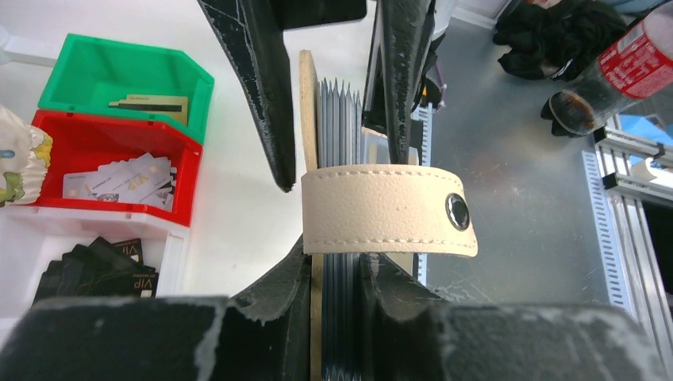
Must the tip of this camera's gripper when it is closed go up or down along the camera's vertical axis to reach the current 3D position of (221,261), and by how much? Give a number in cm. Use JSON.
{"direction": "down", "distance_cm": 7.4}

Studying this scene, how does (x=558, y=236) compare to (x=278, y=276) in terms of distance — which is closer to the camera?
(x=278, y=276)

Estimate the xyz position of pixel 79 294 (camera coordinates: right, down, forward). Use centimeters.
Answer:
(-30.3, 11.9, 39.1)

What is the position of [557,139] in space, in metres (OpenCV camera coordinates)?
(0.444, -0.108, 0.702)

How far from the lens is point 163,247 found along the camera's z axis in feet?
1.43

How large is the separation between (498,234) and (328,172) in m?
0.56

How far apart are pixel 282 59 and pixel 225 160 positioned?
1.324 feet

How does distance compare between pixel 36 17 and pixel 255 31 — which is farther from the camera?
pixel 36 17

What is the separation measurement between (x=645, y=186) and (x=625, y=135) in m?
0.12

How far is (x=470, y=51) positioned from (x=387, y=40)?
0.74 metres

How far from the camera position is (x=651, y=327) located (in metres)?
0.57

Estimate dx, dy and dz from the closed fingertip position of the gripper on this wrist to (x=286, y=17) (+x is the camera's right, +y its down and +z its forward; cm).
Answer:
(-2.3, -9.7, 0.4)

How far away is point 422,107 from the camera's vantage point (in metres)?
0.65

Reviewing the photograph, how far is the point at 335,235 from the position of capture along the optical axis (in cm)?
8.1

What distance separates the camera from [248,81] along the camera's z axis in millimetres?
113

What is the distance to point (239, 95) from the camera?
56.4 centimetres

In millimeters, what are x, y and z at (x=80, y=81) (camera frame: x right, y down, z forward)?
(-357, -150, 462)

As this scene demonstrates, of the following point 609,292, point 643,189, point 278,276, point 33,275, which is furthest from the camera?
point 643,189

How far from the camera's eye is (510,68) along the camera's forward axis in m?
0.73

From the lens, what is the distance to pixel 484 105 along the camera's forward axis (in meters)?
0.69

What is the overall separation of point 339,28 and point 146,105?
0.39 meters

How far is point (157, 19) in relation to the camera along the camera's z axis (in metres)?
0.58

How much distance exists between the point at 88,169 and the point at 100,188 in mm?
38

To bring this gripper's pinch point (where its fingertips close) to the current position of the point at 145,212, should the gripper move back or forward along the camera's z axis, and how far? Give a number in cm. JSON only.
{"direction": "forward", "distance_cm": 23.4}

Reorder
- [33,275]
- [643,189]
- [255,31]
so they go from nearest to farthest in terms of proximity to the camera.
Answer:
[255,31]
[33,275]
[643,189]

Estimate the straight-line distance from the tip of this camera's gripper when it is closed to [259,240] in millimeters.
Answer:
352

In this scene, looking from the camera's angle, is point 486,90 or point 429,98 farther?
point 486,90
